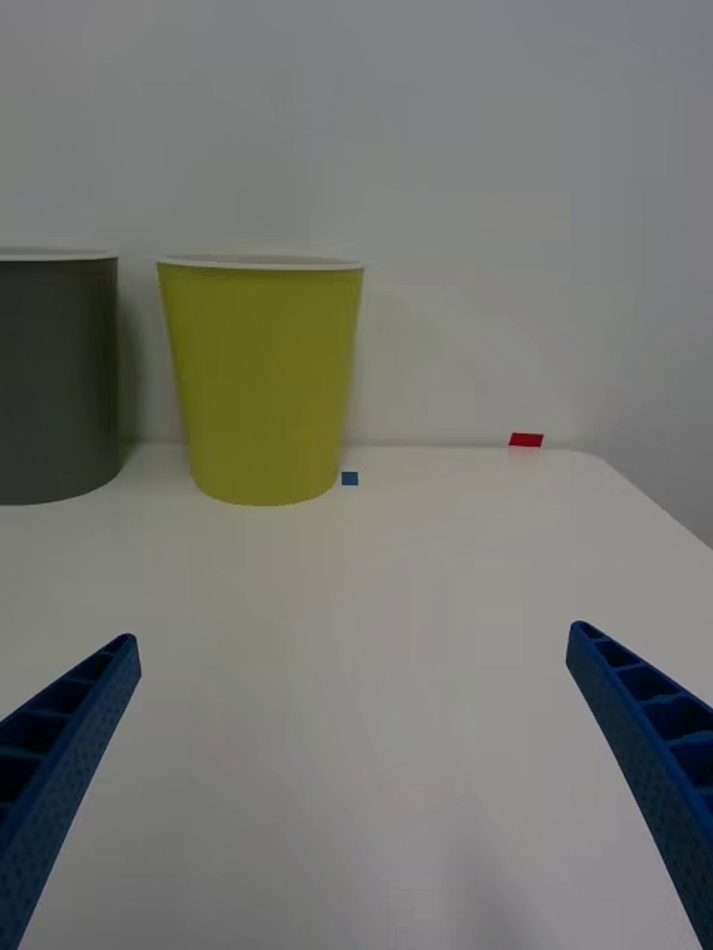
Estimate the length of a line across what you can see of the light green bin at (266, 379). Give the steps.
Actual size ≈ 17.6 cm
Edge pixels: (176, 380), (352, 380)
Size in pixels = 352 - 176 = 176 px
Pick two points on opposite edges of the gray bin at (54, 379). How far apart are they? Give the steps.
Actual size ≈ 23.4 cm
Edge pixels: (63, 253), (63, 499)
Size in pixels = 499 - 253 = 246 px
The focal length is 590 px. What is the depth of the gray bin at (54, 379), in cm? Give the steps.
Distance from the camera = focal length · actual size / size in pixels = 590 · 23.4 / 246 = 56.1 cm
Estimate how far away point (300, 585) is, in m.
0.46
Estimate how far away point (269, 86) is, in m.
0.58
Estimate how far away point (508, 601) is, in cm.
45.2
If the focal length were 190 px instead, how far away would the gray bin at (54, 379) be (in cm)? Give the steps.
Distance from the camera = focal length · actual size / size in pixels = 190 · 23.4 / 246 = 18.1 cm
